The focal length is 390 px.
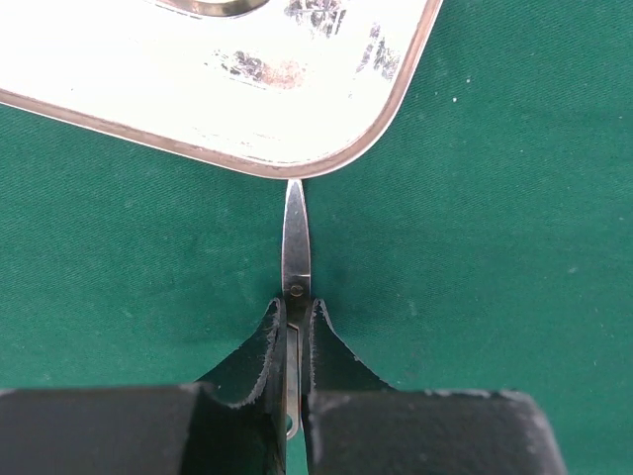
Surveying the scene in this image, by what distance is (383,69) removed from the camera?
11.1 cm

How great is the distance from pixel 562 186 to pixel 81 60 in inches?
6.06

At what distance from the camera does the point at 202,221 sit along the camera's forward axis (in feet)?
0.429

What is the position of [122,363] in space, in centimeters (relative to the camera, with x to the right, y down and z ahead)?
(-8.3, 5.1, 15.8)

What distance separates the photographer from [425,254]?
0.140m

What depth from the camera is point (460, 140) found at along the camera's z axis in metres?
0.122

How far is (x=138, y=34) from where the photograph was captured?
0.104 meters

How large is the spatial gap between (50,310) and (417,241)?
0.140 m

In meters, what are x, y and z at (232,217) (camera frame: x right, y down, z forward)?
(-0.030, -0.008, 0.130)

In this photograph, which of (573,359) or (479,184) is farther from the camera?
(573,359)

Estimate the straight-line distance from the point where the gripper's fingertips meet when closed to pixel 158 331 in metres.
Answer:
0.057

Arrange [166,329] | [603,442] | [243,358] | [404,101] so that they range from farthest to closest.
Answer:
[603,442]
[166,329]
[404,101]
[243,358]

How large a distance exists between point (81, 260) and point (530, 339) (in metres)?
0.178

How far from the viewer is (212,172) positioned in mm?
123

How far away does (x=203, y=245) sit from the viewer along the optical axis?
5.30 inches

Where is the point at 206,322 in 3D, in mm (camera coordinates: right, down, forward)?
(-45, 32, 149)

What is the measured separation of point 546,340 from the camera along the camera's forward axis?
161mm

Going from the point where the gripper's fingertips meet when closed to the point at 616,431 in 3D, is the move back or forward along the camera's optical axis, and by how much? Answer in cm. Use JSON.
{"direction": "forward", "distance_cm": 4.0}

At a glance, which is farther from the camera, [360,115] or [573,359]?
[573,359]

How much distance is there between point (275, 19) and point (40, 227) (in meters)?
0.103

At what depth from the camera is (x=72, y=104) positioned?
11.2 centimetres

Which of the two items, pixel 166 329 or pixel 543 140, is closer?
pixel 543 140

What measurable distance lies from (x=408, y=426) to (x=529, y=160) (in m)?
0.119

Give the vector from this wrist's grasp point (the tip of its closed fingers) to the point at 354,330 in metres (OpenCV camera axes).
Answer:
(0.021, 0.011, 0.006)

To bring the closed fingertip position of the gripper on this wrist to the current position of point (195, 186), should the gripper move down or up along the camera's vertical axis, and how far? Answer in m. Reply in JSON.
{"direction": "up", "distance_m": 0.042}

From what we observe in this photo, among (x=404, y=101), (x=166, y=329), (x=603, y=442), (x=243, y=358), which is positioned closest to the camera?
(x=243, y=358)

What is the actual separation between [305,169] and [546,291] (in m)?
0.105
